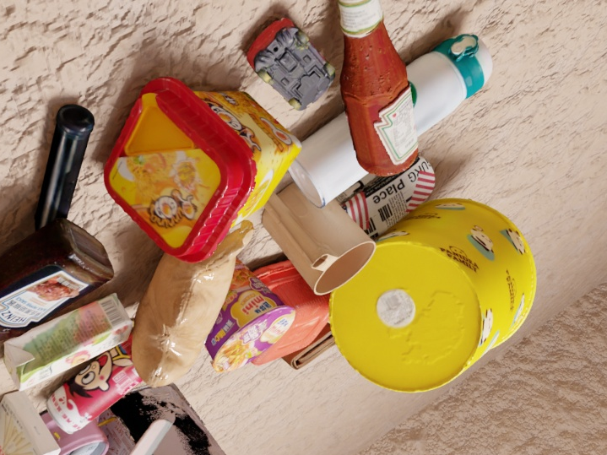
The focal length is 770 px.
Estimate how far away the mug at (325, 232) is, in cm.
83.7
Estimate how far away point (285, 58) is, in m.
0.625
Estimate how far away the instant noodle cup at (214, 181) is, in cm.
61.5
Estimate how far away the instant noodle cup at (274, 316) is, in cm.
102.4
